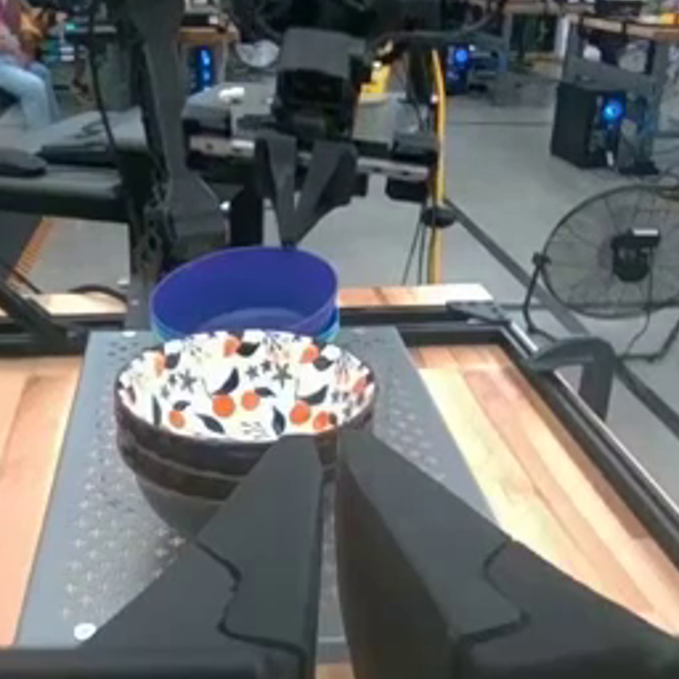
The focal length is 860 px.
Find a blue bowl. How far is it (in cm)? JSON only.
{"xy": [263, 287], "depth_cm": 59.7}
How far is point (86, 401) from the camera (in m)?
0.55
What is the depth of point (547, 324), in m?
2.90
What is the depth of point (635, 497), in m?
0.70
